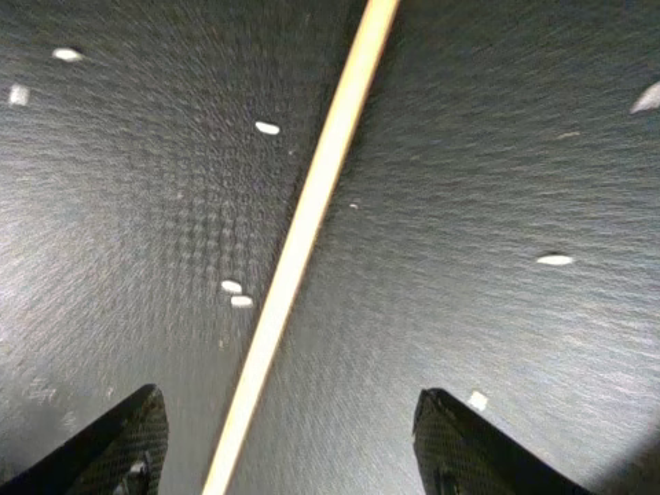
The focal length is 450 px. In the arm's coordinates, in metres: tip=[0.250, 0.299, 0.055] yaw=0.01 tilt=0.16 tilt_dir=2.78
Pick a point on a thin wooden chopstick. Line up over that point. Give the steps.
Thin wooden chopstick: pixel (303, 248)
Where the gripper would land: (319, 289)
Error right in the image ≈ -0.005 m
Error up in the image ≈ 0.014 m
Image right, in the arm's axes = (cos(yaw), sin(yaw)) = (cos(0.01), sin(0.01)) = (1.000, 0.010)
Image up, in the arm's axes = (-sin(yaw), cos(yaw)) = (-0.010, 1.000)
Move = error right · image right + error up · image up = -0.005 · (1.000, 0.010) + 0.014 · (-0.010, 1.000) = (-0.005, 0.014) m
Target = tip + move = (0.250, 0.299) + (-0.005, 0.014) = (0.245, 0.313) m
Distance to move = √((-0.005)² + 0.014²) = 0.015 m
Lined up before moving (within 0.02 m)? 0.015 < 0.02, so yes
